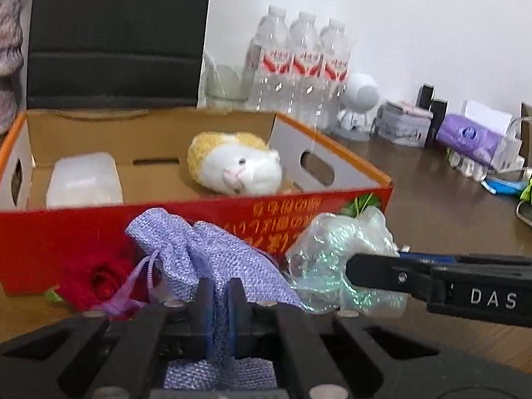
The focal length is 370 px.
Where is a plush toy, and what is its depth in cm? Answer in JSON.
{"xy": [229, 164], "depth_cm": 35.7}
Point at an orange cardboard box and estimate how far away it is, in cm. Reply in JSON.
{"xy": [32, 240], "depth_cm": 21.3}
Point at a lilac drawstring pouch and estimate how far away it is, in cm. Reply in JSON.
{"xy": [168, 245], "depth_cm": 17.9}
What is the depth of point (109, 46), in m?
0.478
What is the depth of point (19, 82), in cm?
52.9
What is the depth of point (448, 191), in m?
0.532
